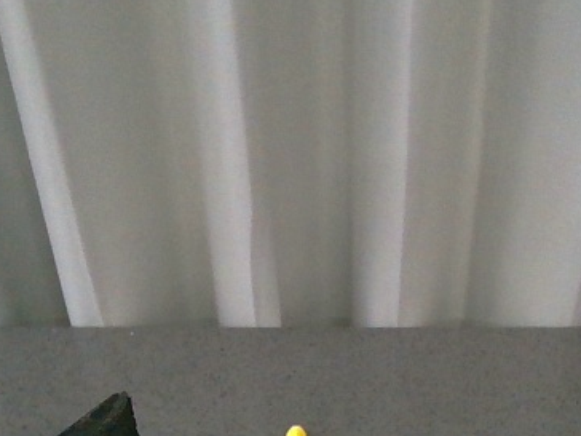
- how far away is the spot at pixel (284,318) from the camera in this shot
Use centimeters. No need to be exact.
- Somewhere near 68 centimeters.
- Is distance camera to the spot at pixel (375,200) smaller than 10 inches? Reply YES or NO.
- NO
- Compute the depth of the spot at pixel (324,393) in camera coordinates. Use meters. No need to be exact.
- Its depth is about 0.55 meters.
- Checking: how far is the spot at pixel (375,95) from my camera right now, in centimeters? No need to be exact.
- It's about 56 centimeters away.
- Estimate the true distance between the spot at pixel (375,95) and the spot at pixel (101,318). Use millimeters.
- About 355 millimeters.
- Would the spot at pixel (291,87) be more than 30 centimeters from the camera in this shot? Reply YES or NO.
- YES
